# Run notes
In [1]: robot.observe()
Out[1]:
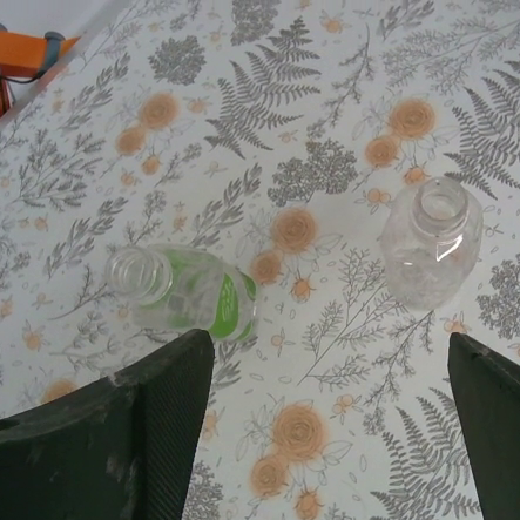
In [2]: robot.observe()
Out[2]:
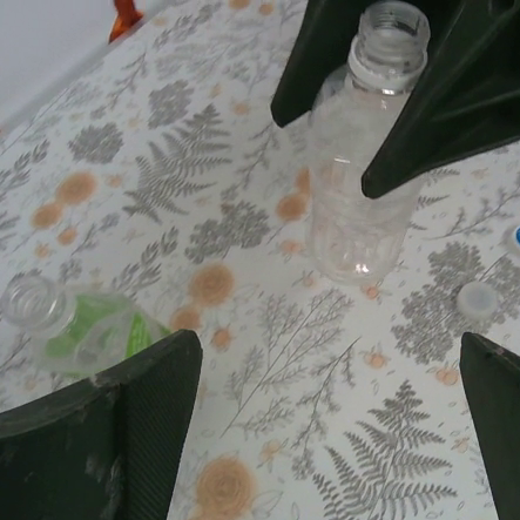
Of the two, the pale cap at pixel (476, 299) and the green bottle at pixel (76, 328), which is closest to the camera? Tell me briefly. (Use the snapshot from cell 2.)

It looks like the green bottle is nearer.

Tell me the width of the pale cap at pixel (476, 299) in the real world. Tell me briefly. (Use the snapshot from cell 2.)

It measures about 3.2 cm.

